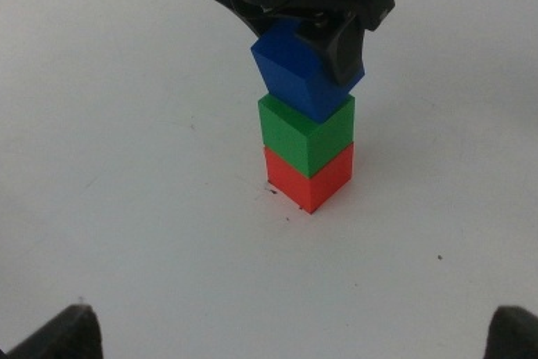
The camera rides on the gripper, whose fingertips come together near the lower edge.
> how much further forward from the fingertips to the blue cube at (307, 71)
Give it in inches. Answer in JSON.
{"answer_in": 11.1}
> how much further forward from the fingertips to the green cube at (307, 132)
Give it in inches. Answer in JSON.
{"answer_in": 12.2}
> how much further forward from the fingertips to the red cube at (307, 183)
Give it in inches. Answer in JSON.
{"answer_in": 13.5}
> For the green cube at (307, 132), what's the left/right correction for the gripper (inches)? Answer in JSON. Count right as positive.
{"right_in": 1.0}
> For alignment with the red cube at (307, 183), would you move the gripper left or right? Answer in JSON.
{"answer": "right"}
> Before grasping the blue cube at (307, 71), does the gripper need to go left? Answer in JSON.
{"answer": false}
